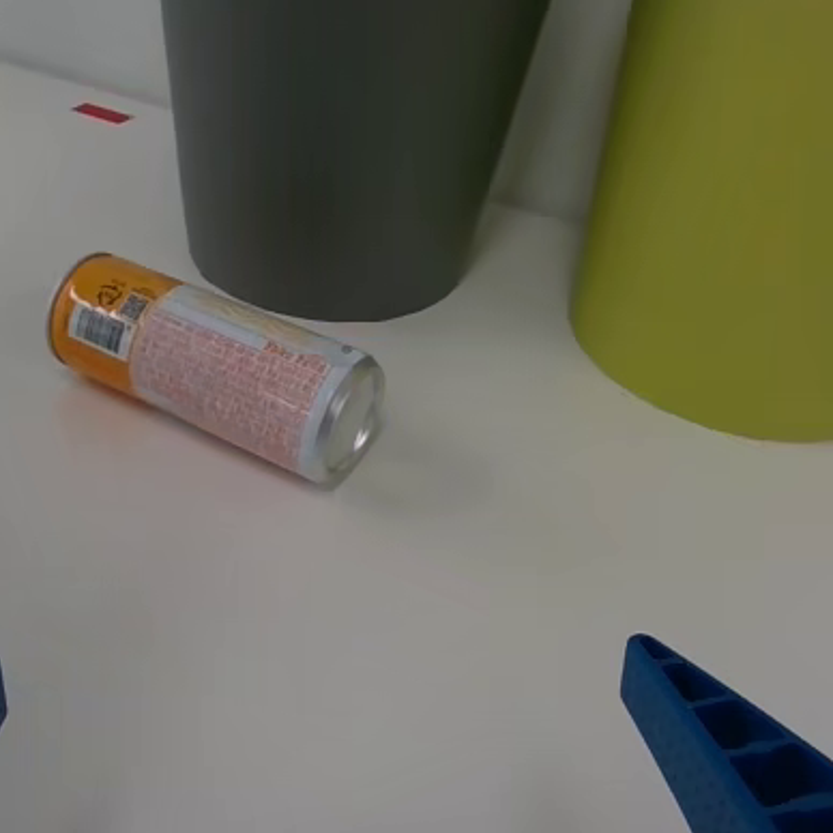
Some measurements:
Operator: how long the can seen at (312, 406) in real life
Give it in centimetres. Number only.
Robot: 14.3
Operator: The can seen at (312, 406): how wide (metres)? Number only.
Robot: 0.050
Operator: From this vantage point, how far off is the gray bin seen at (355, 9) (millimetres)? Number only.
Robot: 319
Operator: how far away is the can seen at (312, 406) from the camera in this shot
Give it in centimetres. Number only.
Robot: 29.9
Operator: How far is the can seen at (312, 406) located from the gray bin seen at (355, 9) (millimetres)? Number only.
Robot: 154
